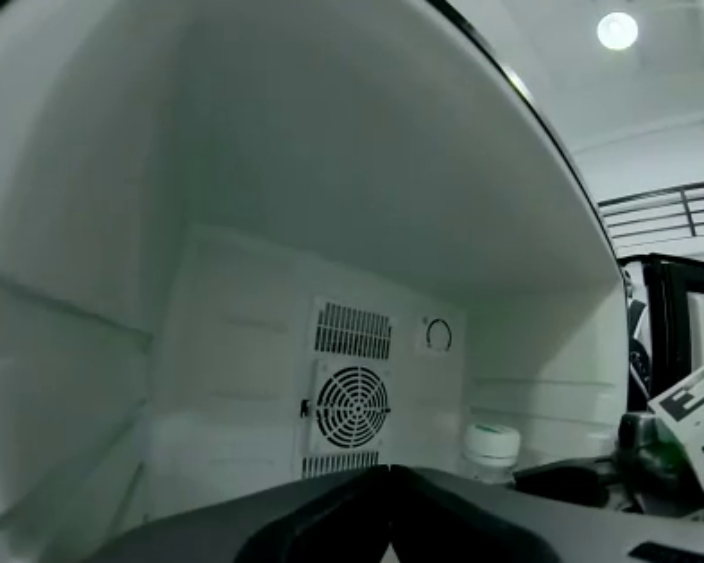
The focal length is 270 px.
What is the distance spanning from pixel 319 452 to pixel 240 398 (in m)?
0.086

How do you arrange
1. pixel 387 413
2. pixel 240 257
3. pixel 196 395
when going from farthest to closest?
pixel 387 413
pixel 240 257
pixel 196 395

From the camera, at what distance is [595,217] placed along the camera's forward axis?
14.1 centimetres

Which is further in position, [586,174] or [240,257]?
[586,174]

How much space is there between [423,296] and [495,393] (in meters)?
0.151

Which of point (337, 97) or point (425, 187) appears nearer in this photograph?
point (337, 97)

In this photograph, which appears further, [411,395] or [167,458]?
[411,395]

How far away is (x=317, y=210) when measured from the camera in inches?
7.43

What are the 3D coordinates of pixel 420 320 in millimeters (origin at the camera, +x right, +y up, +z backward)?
(81, -45, -312)

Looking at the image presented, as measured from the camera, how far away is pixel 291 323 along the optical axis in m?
0.235

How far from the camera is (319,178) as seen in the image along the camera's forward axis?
156 mm

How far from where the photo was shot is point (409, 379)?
0.286 metres

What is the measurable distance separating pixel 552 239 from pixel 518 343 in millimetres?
160

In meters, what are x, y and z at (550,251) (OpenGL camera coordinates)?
(0.155, 0.030, -0.184)

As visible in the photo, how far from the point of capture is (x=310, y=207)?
18.5 centimetres

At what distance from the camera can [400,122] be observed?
0.369ft

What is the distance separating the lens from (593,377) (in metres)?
0.194

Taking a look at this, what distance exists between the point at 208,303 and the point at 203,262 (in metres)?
0.033

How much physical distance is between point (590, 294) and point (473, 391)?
18.4 centimetres

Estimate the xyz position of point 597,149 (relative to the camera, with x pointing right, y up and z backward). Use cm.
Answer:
(393.2, 243.4, -337.6)

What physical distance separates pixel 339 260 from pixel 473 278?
0.136 metres

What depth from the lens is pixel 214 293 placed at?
0.208 meters

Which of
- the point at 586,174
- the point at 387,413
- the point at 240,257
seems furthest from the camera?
the point at 586,174
